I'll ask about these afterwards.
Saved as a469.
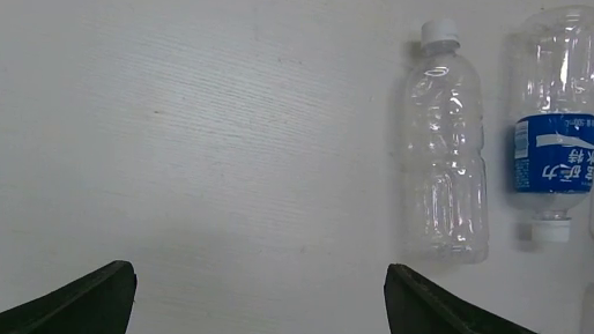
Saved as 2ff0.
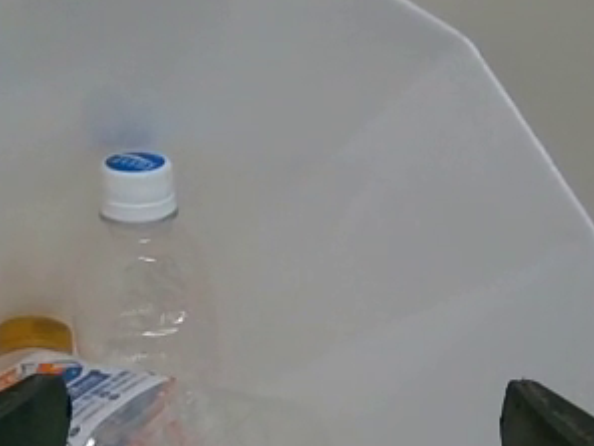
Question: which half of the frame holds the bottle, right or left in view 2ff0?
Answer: Left

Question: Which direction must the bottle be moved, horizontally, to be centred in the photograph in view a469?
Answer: Left

